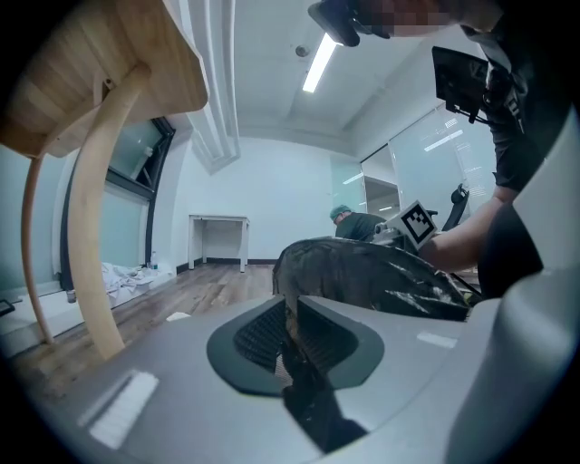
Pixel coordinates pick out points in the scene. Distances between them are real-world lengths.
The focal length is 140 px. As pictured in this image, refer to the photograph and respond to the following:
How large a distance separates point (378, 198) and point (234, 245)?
3.675m

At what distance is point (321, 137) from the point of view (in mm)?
3072

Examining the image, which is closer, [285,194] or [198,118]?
[198,118]

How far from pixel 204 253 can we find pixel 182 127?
2043 mm

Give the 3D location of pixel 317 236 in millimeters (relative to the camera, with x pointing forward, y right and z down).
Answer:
(2772, 597, 164)

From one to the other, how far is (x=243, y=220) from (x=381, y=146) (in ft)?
10.623

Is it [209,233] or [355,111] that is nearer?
[209,233]

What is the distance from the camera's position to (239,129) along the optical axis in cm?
263.1

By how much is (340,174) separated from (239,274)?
3.005 meters

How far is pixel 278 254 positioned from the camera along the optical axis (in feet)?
8.428

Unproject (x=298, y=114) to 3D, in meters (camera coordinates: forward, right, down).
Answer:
(2.965, 0.262, -3.013)

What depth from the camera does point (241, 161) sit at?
8.373 feet

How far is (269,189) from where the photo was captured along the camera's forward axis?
2.623 metres

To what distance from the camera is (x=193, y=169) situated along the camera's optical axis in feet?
5.395

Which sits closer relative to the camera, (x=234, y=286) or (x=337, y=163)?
(x=234, y=286)

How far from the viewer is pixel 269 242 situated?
2.546 meters

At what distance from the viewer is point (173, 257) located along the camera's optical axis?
1252 millimetres

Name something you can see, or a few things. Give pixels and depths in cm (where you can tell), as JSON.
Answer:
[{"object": "white table", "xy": [219, 217], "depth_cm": 179.2}, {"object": "bag", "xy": [366, 271]}]
